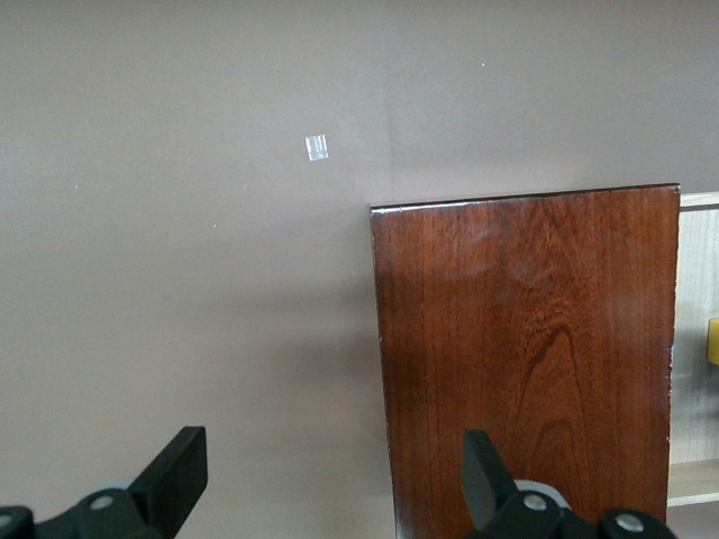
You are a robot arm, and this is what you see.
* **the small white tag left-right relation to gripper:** Left.
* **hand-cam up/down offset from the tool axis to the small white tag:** 18 centimetres up.
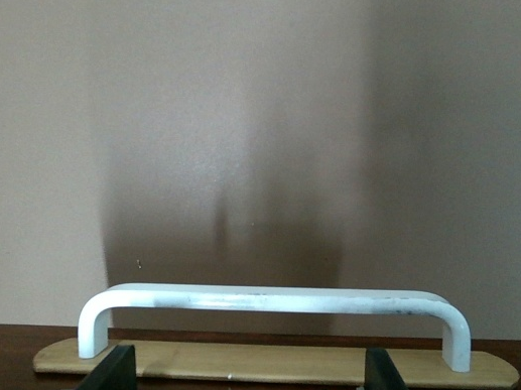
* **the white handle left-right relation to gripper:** Left.
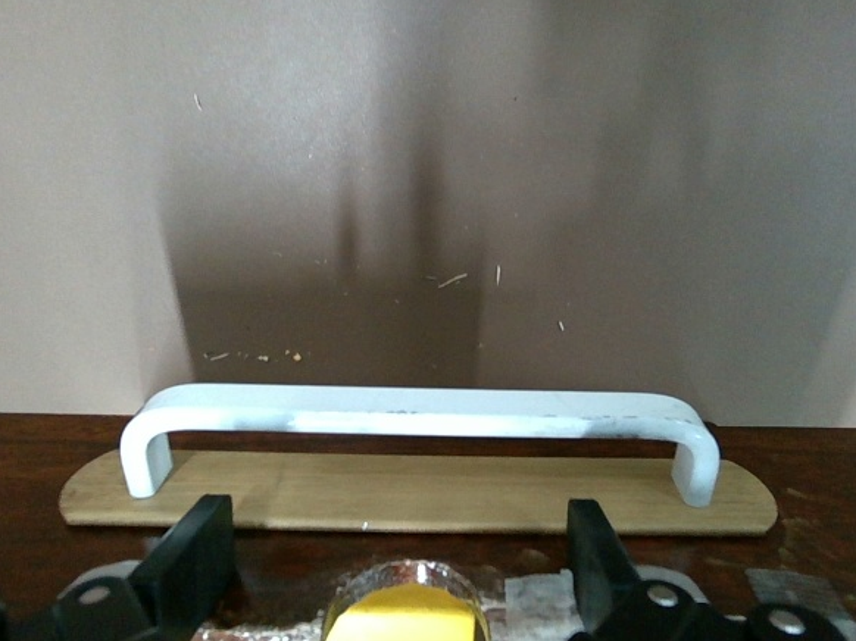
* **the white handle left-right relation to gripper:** Left.
